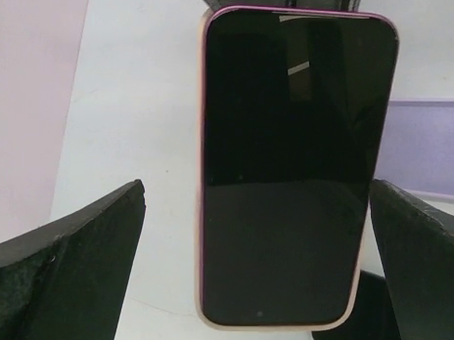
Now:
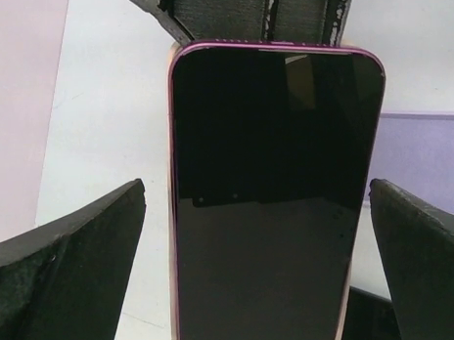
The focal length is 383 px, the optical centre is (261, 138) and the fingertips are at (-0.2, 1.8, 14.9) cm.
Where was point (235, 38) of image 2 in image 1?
[263, 3]
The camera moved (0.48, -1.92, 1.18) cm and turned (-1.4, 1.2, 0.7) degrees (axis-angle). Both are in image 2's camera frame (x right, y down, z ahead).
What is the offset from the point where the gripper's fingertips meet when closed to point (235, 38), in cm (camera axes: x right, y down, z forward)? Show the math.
Same point in image 1: (263, 3)
Lens distortion: small
Corrected for the turn = (263, 3) rotated by (1.4, -1.2, -0.7) degrees = (253, -8)
Shift in y = -8 - 38 = -46 px
Pixels from centre = -8 - 138 = -146 px
Depth = (focal length * move down - pixels from centre * move ahead) / shift = (383 * (-1.92) - (-146) * 1.18) / (-46) = (-735.36 - (-172.28)) / (-46) = -563.08 / (-46) = 12.2 cm
Right of the camera = (x - centre x) * depth / focal length = (235 - 261) * 12.2 / 383 = -0.8 cm
Down from the camera = (y - centre y) * depth / focal length = (38 - 138) * 12.2 / 383 = -3.2 cm
From the fingertips = (right, down, depth) - fingertips = (-0.8, -3.2, 12.2) - (-0.2, 1.8, 14.9) = (-0.6, -5.0, -2.7) cm
Between the fingers? no
